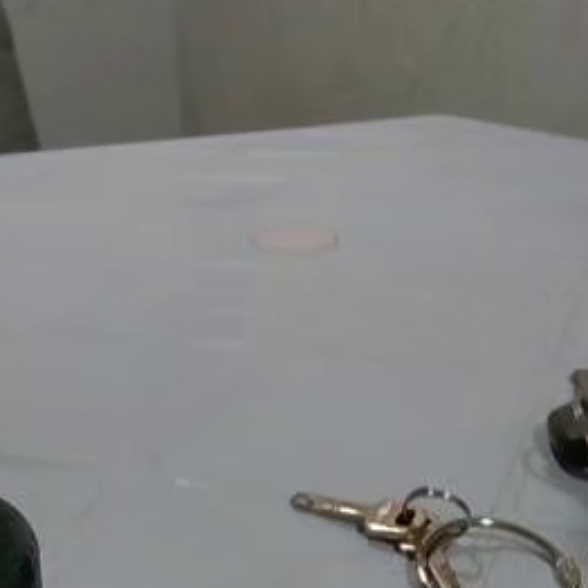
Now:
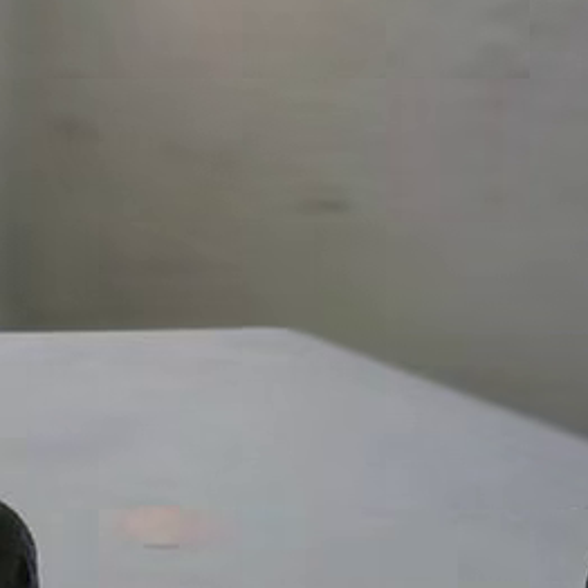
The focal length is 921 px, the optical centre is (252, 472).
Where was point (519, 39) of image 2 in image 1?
out of view
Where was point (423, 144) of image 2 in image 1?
out of view
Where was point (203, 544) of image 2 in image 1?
[362, 239]
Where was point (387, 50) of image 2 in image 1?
out of view
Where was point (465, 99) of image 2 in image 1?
out of view
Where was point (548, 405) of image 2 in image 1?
out of view
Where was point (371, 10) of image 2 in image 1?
out of view
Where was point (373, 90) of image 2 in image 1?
out of view
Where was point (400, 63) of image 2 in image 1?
out of view
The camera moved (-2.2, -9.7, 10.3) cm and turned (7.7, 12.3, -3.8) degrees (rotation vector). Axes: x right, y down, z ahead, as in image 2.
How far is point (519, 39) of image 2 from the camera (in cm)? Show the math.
In image 1: out of view, so can't triangulate
Depth ≈ 84.5 cm
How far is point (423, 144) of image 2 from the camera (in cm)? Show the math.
In image 1: out of view, so can't triangulate
Depth ≈ 93.3 cm
